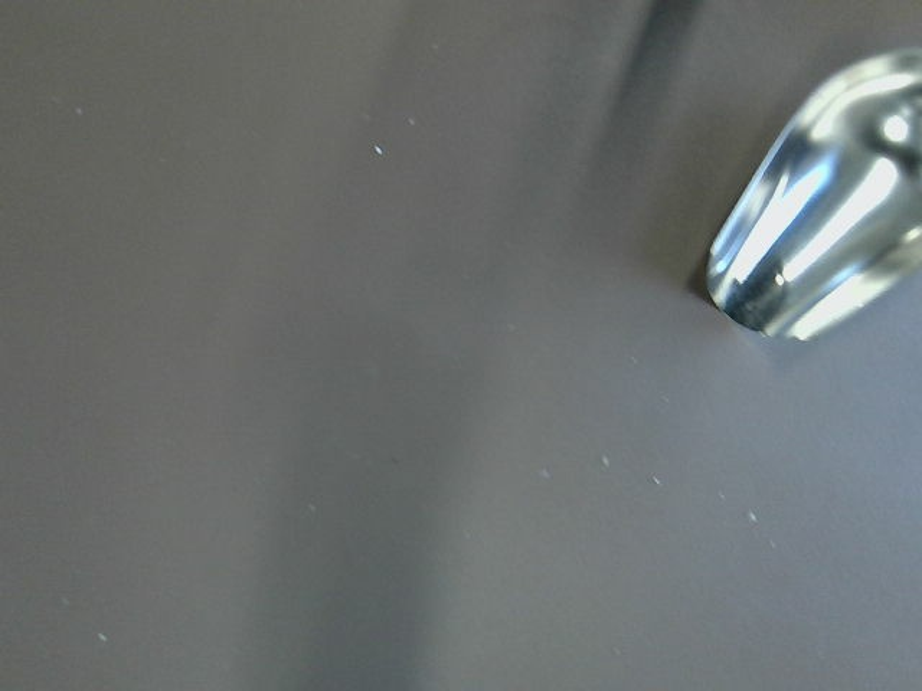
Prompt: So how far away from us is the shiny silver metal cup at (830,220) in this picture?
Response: Roughly 31.9cm.

